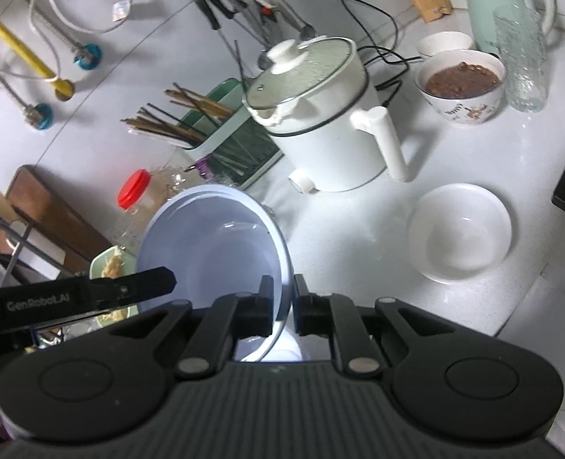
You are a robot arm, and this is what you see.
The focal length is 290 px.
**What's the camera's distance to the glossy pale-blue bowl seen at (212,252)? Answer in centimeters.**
about 18.5 centimeters

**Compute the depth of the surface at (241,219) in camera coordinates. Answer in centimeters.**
about 17.5 centimeters

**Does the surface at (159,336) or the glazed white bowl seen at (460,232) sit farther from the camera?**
the glazed white bowl seen at (460,232)

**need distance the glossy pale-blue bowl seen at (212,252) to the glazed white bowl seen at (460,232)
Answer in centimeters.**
about 27.7 centimeters

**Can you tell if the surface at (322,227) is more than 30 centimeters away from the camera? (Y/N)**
Y

